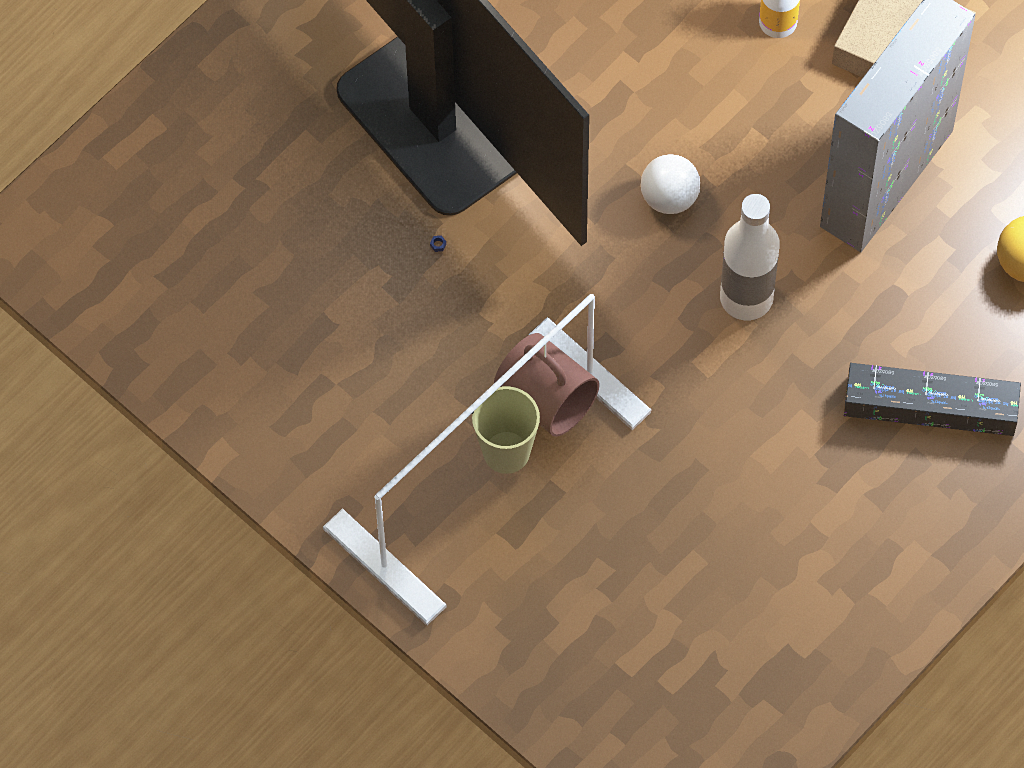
Between the bottle near (750, 262) and the box near (932, 399), what's the distance, in feet? Number only. 0.8
Distance of the mug near (551, 384) from the lens, in feet? Number only. 15.2
Camera-to-box near (932, 399) range, in feet? Number only. 15.5
How far would I have to move to get from pixel (922, 388) to the mug near (551, 384) in a straight line, in feet? Number only. 1.4
Depth reading at the bottle near (750, 262), in feet? Number only. 15.4
Find the distance between pixel (669, 59) and the camera. Report lengths in feet. Number only. 16.2
depth of pixel (439, 64)
Report lengths in feet. Number only. 15.5
